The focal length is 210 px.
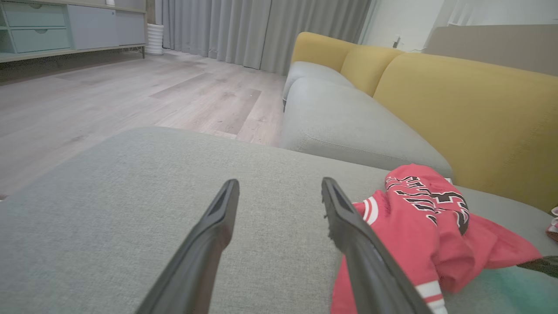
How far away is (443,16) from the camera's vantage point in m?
1.442

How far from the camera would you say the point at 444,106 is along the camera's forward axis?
2.812 feet

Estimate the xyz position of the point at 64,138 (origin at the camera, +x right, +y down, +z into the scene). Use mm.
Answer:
(-963, -126, 916)

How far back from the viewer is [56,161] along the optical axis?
784 mm

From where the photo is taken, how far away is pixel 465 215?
254mm

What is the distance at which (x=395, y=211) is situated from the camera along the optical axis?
0.223m

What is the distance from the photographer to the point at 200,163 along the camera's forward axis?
343 mm

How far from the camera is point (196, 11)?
3.164 metres

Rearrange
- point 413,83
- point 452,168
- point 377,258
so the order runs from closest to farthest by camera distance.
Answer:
1. point 377,258
2. point 452,168
3. point 413,83

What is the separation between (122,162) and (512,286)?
0.554 m

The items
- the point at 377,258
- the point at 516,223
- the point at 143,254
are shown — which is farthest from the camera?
the point at 516,223

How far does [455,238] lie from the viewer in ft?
0.672

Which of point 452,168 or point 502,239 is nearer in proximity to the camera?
point 502,239

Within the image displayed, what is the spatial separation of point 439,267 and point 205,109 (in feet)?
5.220

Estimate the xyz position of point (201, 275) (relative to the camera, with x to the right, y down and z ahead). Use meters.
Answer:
(-0.022, 0.032, 0.061)

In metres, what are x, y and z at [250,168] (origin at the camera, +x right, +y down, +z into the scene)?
(-0.047, 0.004, 0.354)

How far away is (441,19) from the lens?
145.5 cm

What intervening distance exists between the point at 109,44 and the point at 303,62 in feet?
6.333

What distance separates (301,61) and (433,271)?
105.69 inches

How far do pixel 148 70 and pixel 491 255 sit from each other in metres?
2.654

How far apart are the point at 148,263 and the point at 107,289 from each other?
34 mm

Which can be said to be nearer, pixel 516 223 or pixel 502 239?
pixel 502 239
